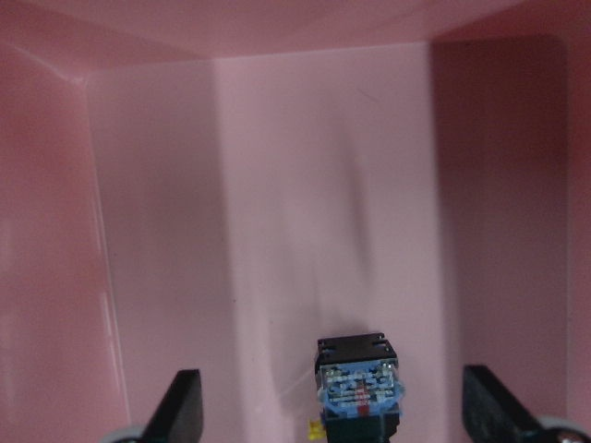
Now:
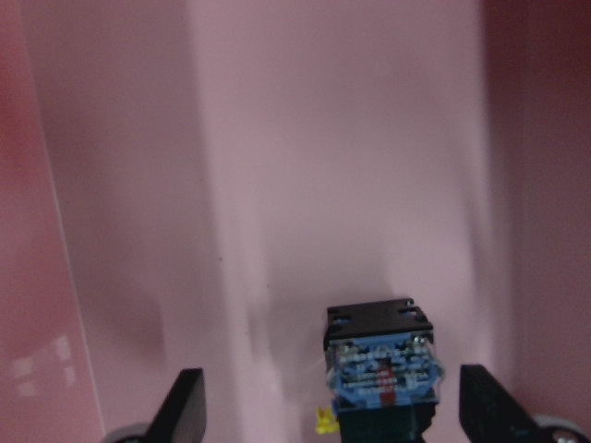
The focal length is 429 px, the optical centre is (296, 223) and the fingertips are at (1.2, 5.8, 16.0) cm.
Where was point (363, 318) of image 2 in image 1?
[345, 348]
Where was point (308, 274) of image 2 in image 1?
[303, 314]
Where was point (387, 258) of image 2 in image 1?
[364, 303]
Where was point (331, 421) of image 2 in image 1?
[320, 430]
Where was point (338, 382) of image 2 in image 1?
[325, 398]
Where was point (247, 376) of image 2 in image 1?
[252, 395]
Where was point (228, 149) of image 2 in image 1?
[244, 213]
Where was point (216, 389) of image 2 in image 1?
[227, 405]
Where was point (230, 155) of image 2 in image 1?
[245, 217]
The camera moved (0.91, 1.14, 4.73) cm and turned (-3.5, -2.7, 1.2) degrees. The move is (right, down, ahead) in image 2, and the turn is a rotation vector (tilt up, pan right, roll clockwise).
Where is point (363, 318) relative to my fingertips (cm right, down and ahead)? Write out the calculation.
Same point in image 1: (345, 348)
Lens distortion: small
Corrected for the turn = (345, 348) rotated by (3.5, 2.7, -1.2) degrees = (367, 320)
Disparity in x = 367 − 363 = 4 px, too small to triangulate
Depth ≈ 14.5 cm
Right of the camera = (x − centre x) × depth / focal length = (363 − 296) × 14.5 / 429 = 2.3 cm
Down from the camera = (y − centre y) × depth / focal length = (318 − 223) × 14.5 / 429 = 3.2 cm
Offset = (right, down, depth) − fingertips = (2.3, 3.2, 14.5) − (1.2, 5.8, 16.0) = (1.1, -2.6, -1.5) cm
Between the fingers? no
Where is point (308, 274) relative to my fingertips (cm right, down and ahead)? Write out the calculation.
Same point in image 1: (303, 314)
Lens distortion: small
Corrected for the turn = (303, 314) rotated by (3.5, 2.7, -1.2) degrees = (325, 287)
Disparity in x = 325 − 308 = 17 px
Pixels from centre = 325 − 296 = 29 px
Depth = (focal length × move right − pixels from centre × move ahead) / disparity = (429 × 0.91 − 29 × 4.73) / 17 = (390.39 − 137.17) / 17 = 253.22 / 17 = 14.9 cm
Right of the camera = (x − centre x) × depth / focal length = (308 − 296) × 14.9 / 429 = 0.4 cm
Down from the camera = (y − centre y) × depth / focal length = (274 − 223) × 14.9 / 429 = 1.8 cm
Offset = (right, down, depth) − fingertips = (0.4, 1.8, 14.9) − (1.2, 5.8, 16.0) = (-0.8, -4.0, -1.1) cm
Between the fingers? no
